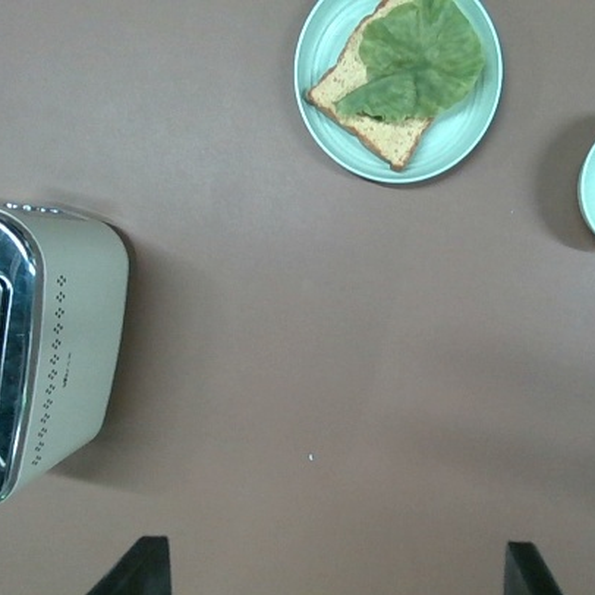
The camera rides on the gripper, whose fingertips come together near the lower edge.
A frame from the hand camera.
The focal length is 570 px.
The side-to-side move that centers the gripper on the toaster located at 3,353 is 27.6 centimetres left.
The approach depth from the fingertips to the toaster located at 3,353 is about 27.5 centimetres.
